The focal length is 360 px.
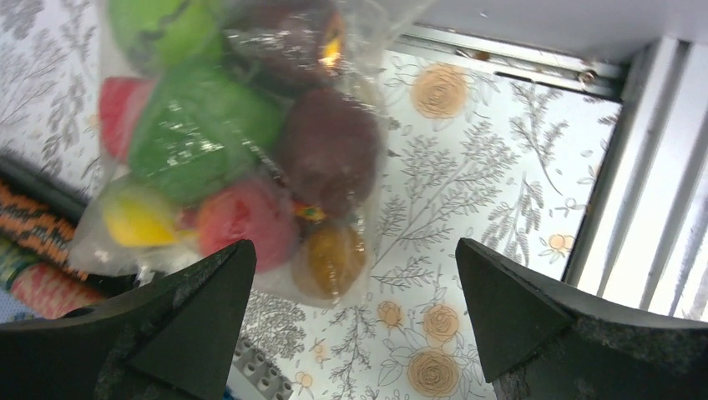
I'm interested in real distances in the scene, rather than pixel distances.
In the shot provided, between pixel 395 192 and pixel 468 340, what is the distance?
0.412 feet

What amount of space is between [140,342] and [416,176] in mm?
226

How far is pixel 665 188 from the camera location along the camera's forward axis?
243 mm

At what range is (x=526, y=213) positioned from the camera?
26.1 cm

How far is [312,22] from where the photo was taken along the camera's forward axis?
0.692ft

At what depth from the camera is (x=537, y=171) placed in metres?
0.26

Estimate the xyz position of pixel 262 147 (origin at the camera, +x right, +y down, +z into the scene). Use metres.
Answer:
(-0.055, -0.032, 0.207)

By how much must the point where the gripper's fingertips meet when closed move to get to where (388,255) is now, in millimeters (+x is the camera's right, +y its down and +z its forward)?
(25, 22, 132)

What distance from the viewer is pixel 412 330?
28.0 cm

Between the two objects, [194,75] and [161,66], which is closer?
[194,75]

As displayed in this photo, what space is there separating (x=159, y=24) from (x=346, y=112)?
13.2cm

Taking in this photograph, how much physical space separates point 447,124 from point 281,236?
0.15 m

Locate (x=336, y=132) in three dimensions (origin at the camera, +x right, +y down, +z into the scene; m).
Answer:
(-0.013, -0.043, 0.216)

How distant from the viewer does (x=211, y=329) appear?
0.352ft

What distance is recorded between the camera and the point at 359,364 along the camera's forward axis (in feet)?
0.95

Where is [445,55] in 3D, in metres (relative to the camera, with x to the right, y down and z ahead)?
(0.066, -0.113, 0.271)

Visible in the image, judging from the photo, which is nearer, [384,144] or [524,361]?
[524,361]

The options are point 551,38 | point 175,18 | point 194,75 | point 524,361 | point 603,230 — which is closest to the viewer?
point 524,361

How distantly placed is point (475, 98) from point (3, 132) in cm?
43.8

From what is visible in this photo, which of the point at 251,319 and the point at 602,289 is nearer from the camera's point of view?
the point at 602,289

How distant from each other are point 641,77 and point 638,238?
112 millimetres

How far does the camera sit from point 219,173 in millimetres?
209

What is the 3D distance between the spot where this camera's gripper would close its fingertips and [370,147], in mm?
94

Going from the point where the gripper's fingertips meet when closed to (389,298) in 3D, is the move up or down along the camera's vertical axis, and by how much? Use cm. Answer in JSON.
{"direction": "down", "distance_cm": 5.6}

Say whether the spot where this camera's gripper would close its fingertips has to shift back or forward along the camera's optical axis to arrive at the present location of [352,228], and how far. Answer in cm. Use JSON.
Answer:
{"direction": "forward", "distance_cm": 7.8}

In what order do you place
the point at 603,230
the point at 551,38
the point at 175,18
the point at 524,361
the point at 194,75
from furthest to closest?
the point at 551,38 > the point at 603,230 > the point at 175,18 > the point at 194,75 > the point at 524,361

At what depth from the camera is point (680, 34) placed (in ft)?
0.77
